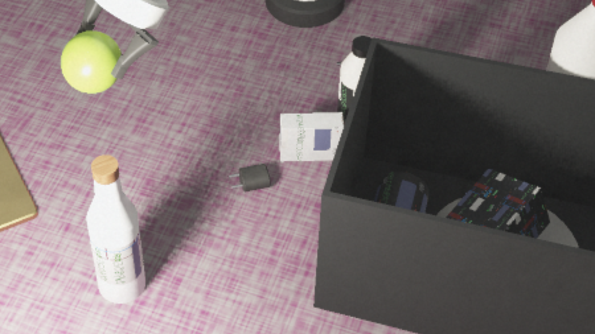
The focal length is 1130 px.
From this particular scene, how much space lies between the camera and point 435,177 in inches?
60.89

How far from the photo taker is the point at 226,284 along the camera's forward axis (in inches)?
56.14

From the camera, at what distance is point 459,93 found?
1430mm

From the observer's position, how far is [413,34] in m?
1.731

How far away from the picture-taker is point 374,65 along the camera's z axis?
4.693ft
